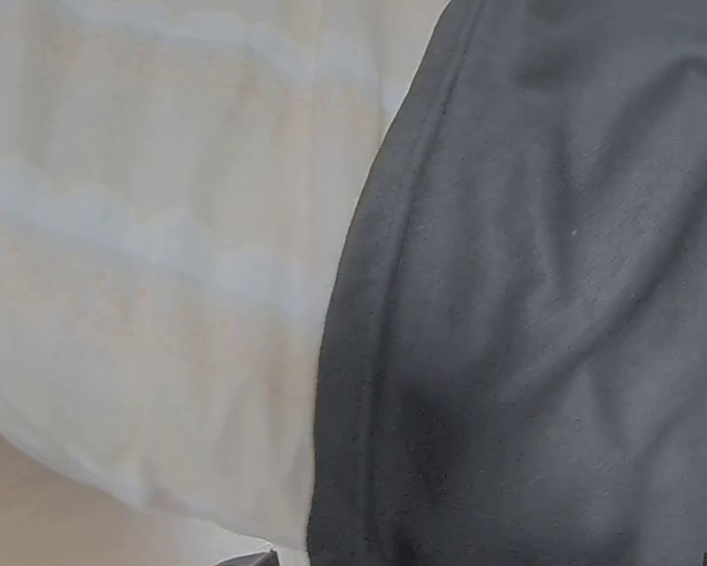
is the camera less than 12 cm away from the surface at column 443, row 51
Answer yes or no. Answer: No.
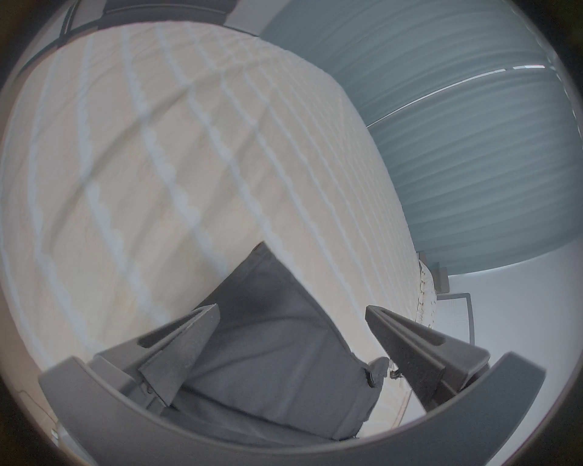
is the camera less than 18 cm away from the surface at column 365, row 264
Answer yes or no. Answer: No.
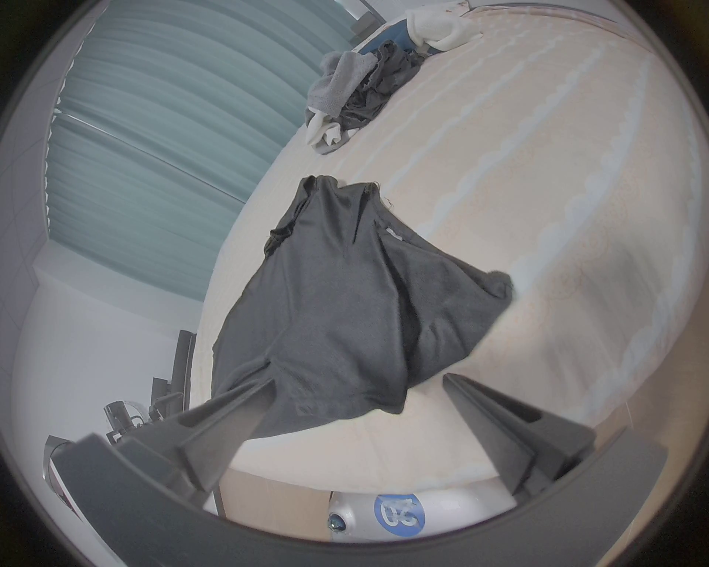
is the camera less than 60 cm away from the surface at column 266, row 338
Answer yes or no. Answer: Yes.
